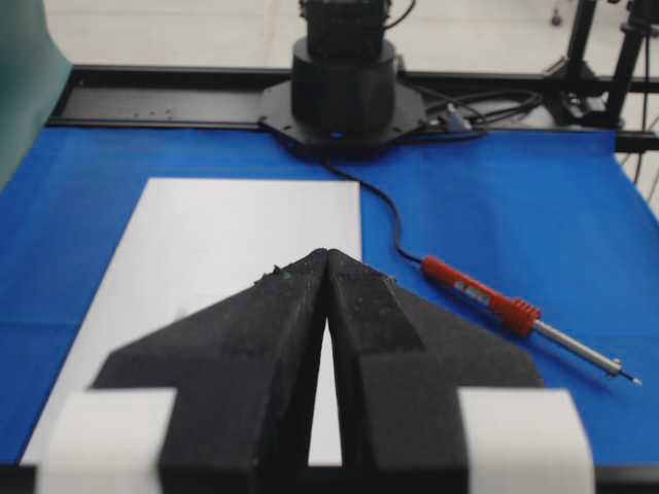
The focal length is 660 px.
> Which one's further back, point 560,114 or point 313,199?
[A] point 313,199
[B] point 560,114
[B] point 560,114
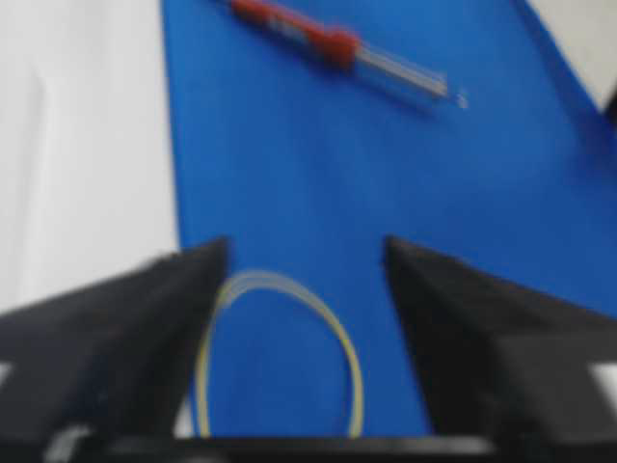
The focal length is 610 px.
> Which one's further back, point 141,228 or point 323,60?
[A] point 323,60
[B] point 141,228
[A] point 323,60
